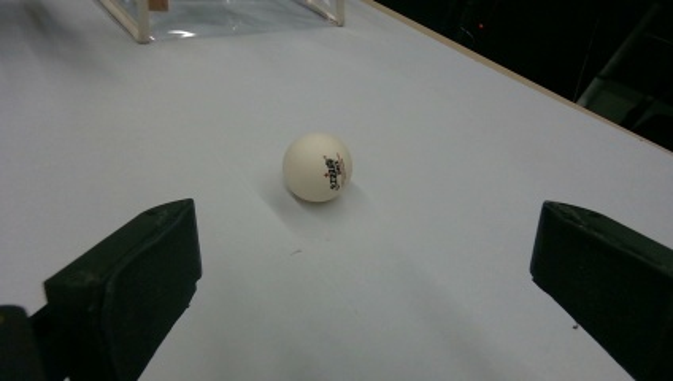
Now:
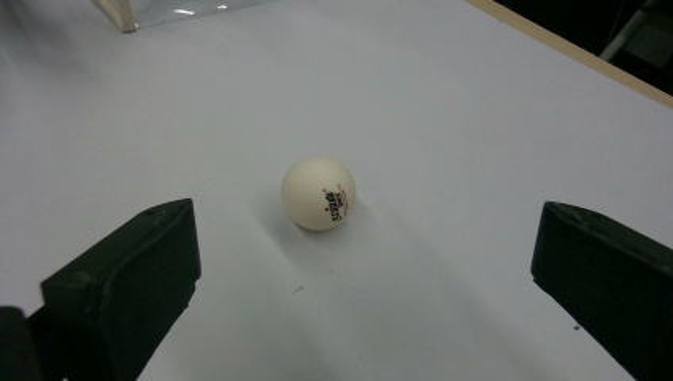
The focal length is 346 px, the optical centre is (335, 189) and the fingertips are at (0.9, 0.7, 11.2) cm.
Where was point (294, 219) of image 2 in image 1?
[292, 191]
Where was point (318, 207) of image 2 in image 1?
[317, 172]
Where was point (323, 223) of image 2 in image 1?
[320, 193]
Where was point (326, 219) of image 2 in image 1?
[323, 189]
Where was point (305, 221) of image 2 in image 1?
[303, 192]
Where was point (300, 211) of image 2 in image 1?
[299, 182]
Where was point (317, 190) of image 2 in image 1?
[318, 158]
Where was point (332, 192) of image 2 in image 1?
[332, 159]
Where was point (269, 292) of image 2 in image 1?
[267, 252]
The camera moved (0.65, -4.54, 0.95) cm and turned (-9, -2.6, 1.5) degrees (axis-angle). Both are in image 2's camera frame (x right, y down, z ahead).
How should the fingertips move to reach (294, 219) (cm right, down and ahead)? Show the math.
Same point in image 1: (292, 191)
Lens distortion: small
Without the rotation = (292, 191) rotated by (9, 2.6, -1.5) degrees = (307, 137)
Parallax in y = 137 - 219 = -82 px
Pixels from centre = 137 - 189 = -52 px
Depth = (focal length * move down - pixels from centre * move ahead) / parallax = (346 * (-4.54) - (-52) * 0.95) / (-82) = (-1570.84 - (-49.4)) / (-82) = -1521.44 / (-82) = 18.6 cm
Right of the camera = (x - centre x) * depth / focal length = (294 - 335) * 18.6 / 346 = -2.2 cm
Down from the camera = (y - centre y) * depth / focal length = (219 - 189) * 18.6 / 346 = 1.6 cm
Offset = (right, down, depth) - fingertips = (-2.2, 1.6, 18.6) - (0.9, 0.7, 11.2) = (-3.1, 0.9, 7.4) cm
Between the fingers? no
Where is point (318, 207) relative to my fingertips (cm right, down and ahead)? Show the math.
Same point in image 1: (317, 172)
Lens distortion: small
Without the rotation = (317, 172) rotated by (9, 2.6, -1.5) degrees = (331, 117)
Parallax in y = 117 - 207 = -90 px
Pixels from centre = 117 - 189 = -72 px
Depth = (focal length * move down - pixels from centre * move ahead) / parallax = (346 * (-4.54) - (-72) * 0.95) / (-90) = (-1570.84 - (-68.4)) / (-90) = -1502.44 / (-90) = 16.7 cm
Right of the camera = (x - centre x) * depth / focal length = (318 - 335) * 16.7 / 346 = -0.8 cm
Down from the camera = (y - centre y) * depth / focal length = (207 - 189) * 16.7 / 346 = 0.9 cm
Offset = (right, down, depth) - fingertips = (-0.8, 0.9, 16.7) - (0.9, 0.7, 11.2) = (-1.7, 0.2, 5.5) cm
Between the fingers? no
